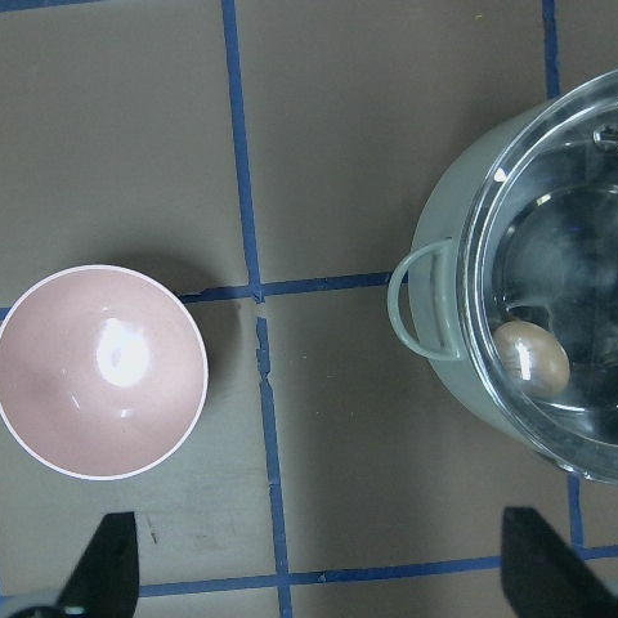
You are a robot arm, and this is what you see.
Q: What is the fingertip distance to the egg at pixel x=532, y=354? No need to be exact. Spell it out.
A: two hundred eighty millimetres
